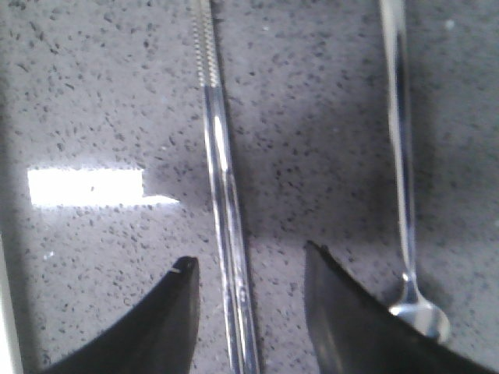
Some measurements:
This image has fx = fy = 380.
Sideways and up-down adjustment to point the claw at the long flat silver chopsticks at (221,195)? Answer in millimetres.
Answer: 14 millimeters left, then 7 millimeters up
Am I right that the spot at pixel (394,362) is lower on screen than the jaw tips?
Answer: yes
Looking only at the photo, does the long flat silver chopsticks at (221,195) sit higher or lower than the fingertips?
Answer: higher
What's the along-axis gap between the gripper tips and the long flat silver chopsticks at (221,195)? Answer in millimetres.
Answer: 52 millimeters
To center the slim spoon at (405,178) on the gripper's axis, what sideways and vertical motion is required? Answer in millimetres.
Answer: 63 millimeters right, then 14 millimeters up
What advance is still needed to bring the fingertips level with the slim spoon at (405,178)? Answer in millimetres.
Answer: 54 millimeters
